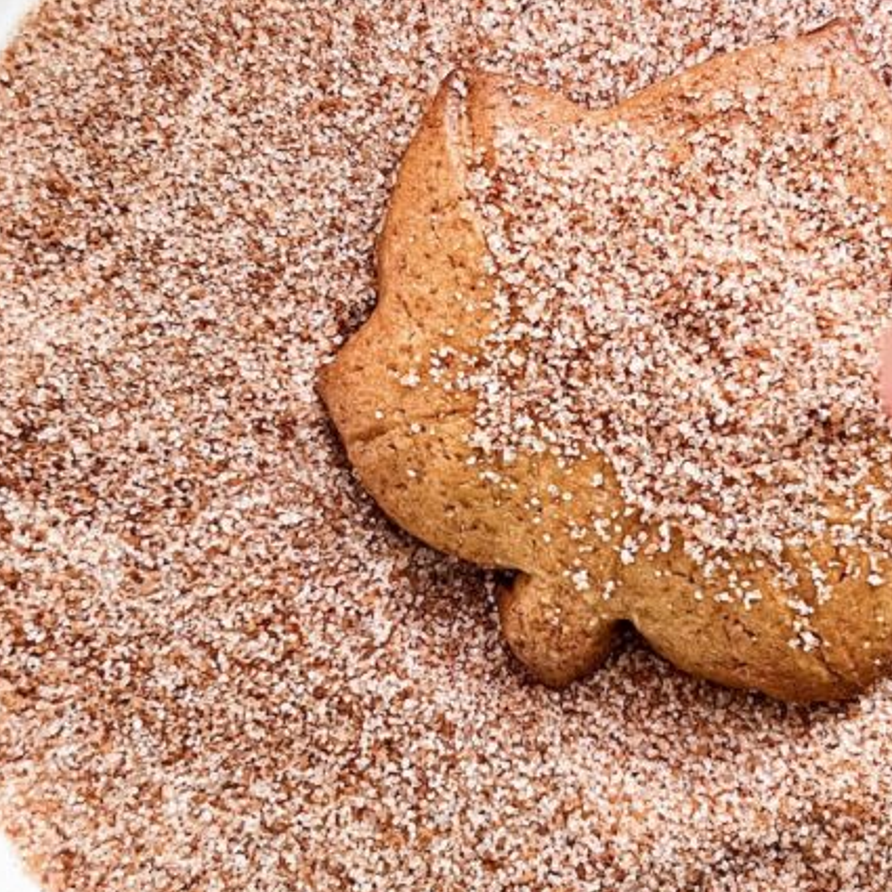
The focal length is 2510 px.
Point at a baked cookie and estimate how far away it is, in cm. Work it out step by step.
Position in the image: (655, 366)
Edge pixels: (559, 95), (765, 689)
Span in the image = sqrt((765 - 559)^2 + (689 - 95)^2) = 629 px
Physical span: about 7.2 cm
Distance from the camera = focal length * physical span / span in the image = 2510 * 7.2 / 629 = 28.7 cm
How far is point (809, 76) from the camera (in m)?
0.292
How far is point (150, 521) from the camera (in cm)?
29.9
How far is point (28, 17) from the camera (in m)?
0.298
